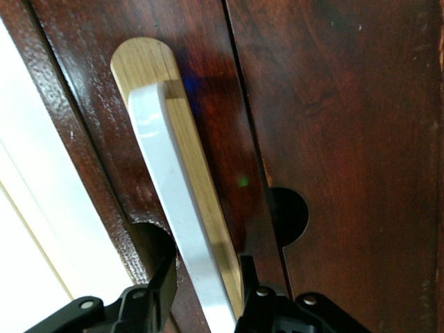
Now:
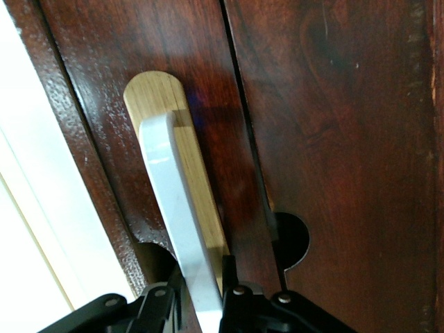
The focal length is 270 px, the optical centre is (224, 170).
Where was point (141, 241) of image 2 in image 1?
[136, 221]
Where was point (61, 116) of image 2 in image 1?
[42, 87]
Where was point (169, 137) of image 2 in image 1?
[161, 107]
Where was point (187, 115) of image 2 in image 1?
[180, 86]
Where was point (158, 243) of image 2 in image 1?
[154, 222]
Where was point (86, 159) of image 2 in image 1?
[72, 133]
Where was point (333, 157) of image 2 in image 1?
[333, 129]
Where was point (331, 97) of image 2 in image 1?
[331, 63]
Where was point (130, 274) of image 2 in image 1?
[124, 254]
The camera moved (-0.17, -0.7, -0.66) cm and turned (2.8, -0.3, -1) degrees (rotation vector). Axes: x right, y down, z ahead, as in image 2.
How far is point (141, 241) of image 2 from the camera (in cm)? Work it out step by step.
In image 1: (136, 221)
Lens distortion: small
Corrected for the turn = (136, 221) rotated by (-2.8, 0.3, 1) degrees = (136, 233)
Shift in y = 233 - 241 = -8 px, too small to triangulate
Depth ≈ 16.2 cm
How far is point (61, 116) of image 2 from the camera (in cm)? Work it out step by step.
In image 1: (42, 87)
Lens distortion: small
Corrected for the turn = (42, 87) rotated by (-2.8, 0.3, 1) degrees = (48, 98)
Shift in y = 98 - 116 = -18 px
Pixels from centre = 98 - 170 = -72 px
Depth = (focal length * move down - pixels from centre * move ahead) / shift = (270 * (-0.7) - (-72) * (-0.66)) / (-18) = (-189 - 47.52) / (-18) = -236.52 / (-18) = 13.1 cm
